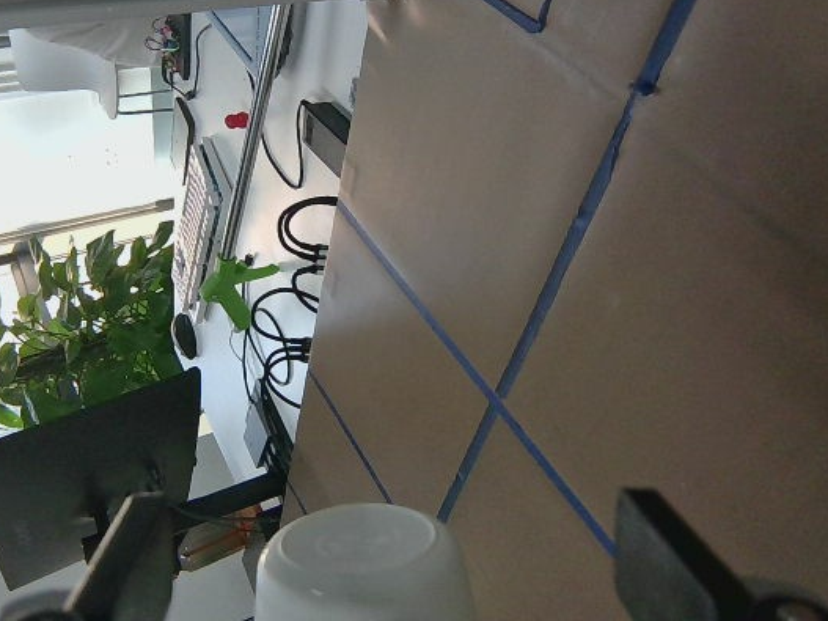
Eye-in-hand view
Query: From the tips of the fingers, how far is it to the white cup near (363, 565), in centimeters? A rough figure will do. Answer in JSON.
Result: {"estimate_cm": 4}
